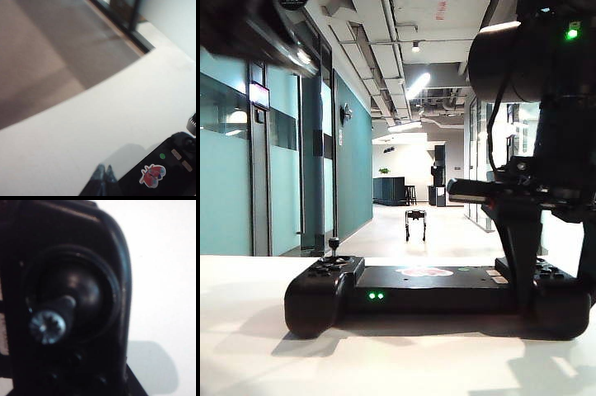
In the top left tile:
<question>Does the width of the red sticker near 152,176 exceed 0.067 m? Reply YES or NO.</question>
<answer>NO</answer>
